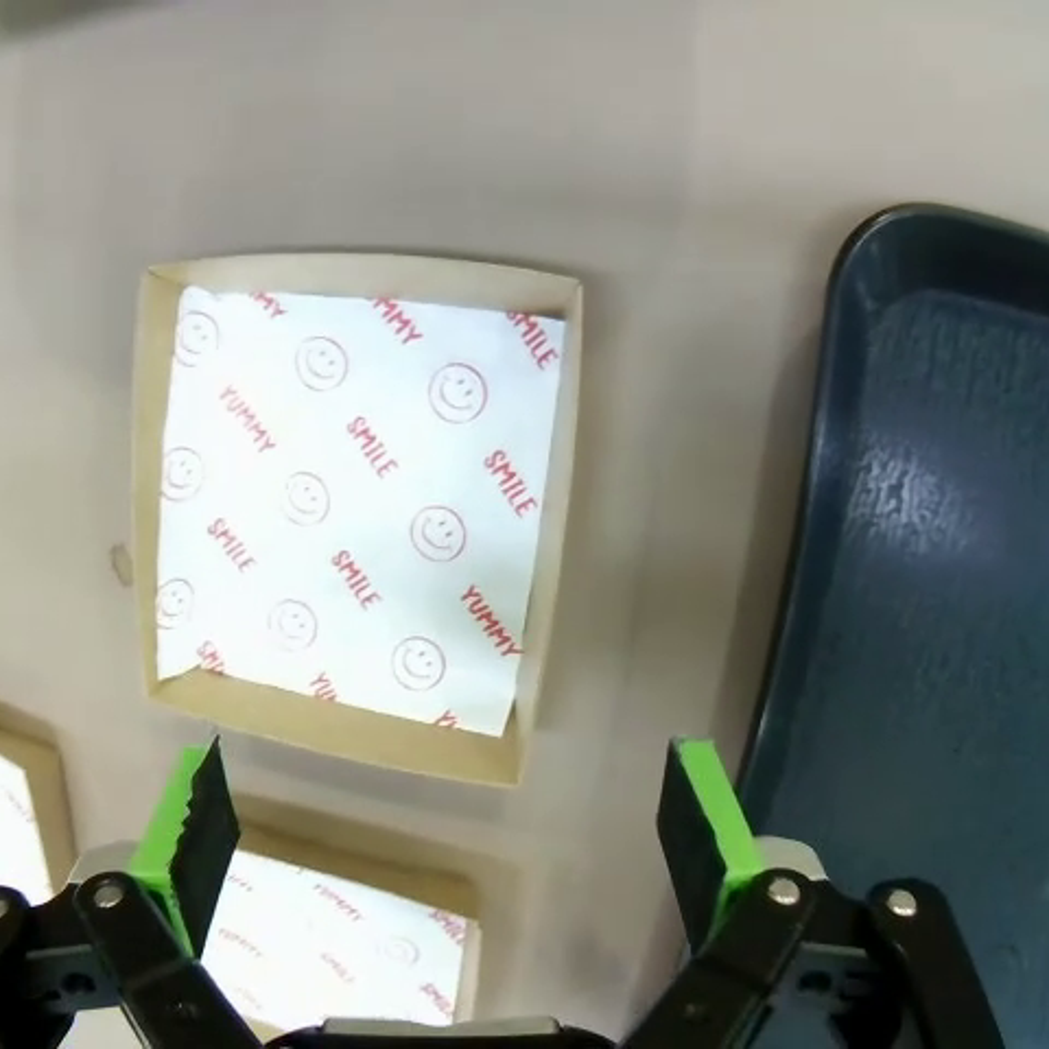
**Set the gripper width for the cardboard box seen at (293, 720): how wide is it?**
My estimate is 13.6 cm.

**I'm wondering whether the paper-lined box seen at (527, 300) is less wide than 30 cm.**
Yes.

**If I'm looking through this camera, how far away is the cardboard box seen at (293, 720)?**
The cardboard box seen at (293, 720) sits about 25.5 cm away.

**How far does the camera sit from the paper-lined box seen at (527, 300)?**
Somewhere near 22.2 cm.

